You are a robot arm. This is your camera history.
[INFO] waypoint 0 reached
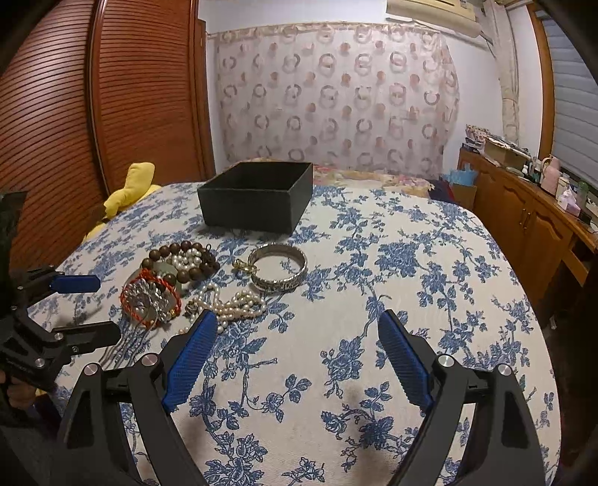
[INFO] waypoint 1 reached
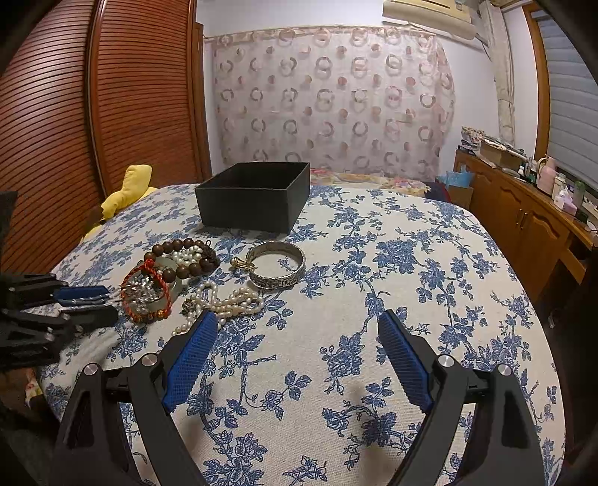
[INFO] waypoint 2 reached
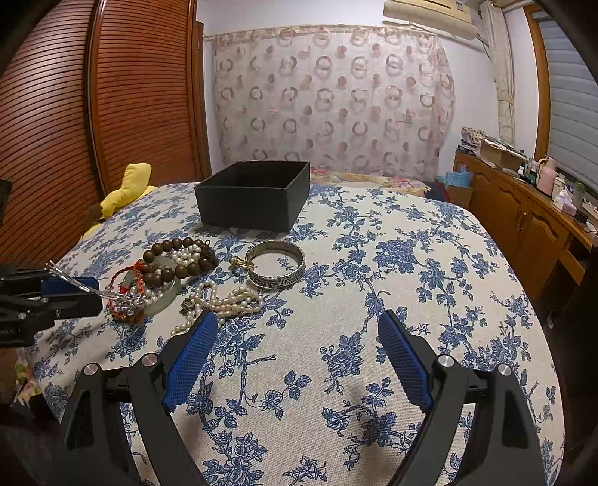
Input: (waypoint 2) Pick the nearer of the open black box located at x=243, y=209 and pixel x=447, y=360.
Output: Closer: pixel x=447, y=360
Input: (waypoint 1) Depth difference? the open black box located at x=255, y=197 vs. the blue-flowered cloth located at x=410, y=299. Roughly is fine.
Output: Looks like 7 cm.
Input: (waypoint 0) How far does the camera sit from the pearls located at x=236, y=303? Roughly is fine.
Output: I'd say 19 cm.
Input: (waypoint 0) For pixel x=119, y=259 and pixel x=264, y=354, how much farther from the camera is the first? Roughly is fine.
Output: Depth difference is 10 cm.
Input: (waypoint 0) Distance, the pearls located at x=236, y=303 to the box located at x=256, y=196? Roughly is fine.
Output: 13 cm or so.
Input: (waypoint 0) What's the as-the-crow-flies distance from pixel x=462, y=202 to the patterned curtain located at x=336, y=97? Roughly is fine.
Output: roughly 139 cm
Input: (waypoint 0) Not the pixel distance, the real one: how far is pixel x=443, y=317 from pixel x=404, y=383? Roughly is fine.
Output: It's about 12 cm.
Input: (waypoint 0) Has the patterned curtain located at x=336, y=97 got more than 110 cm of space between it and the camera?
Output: Yes
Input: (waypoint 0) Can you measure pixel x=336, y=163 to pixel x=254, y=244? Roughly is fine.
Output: That's roughly 202 cm.
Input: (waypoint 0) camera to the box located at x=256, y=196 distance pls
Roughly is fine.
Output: The depth is 26 cm.
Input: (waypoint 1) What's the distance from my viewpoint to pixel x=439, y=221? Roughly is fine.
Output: The camera is 30 cm from pixel x=439, y=221.
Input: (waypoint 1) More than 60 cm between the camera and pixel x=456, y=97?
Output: Yes
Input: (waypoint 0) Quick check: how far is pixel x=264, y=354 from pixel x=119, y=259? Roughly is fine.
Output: It comes to 26 cm.
